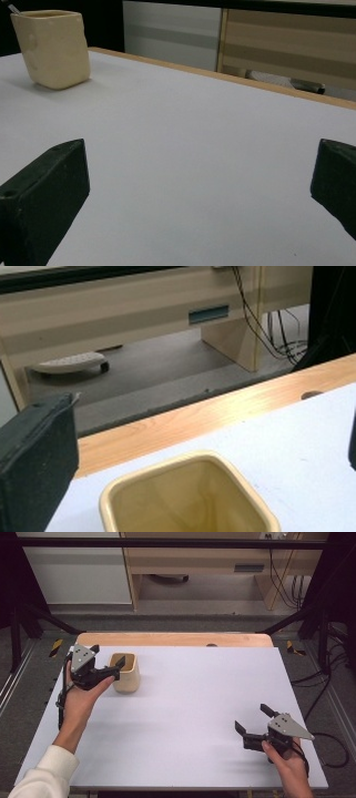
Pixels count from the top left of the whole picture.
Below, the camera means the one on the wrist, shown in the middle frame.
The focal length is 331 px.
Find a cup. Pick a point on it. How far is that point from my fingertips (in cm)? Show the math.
Where the fingertips would meet: pixel (207, 410), depth: about 11.4 cm
Cup: pixel (192, 522), depth: about 23.8 cm
Forward = object depth - fingertip depth = 23.8 - 11.4 = 12.4 cm
Right of the fingertips: about -0.1 cm
Down from the fingertips: about 8.9 cm
Straight-line distance = sqrt(forward^2 + right^2 + down^2) = sqrt(12.4^2 + (-0.1)^2 + 8.9^2) = 15.3 cm
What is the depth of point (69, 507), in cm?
32.1
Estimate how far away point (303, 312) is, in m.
1.924
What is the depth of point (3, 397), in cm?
130.3
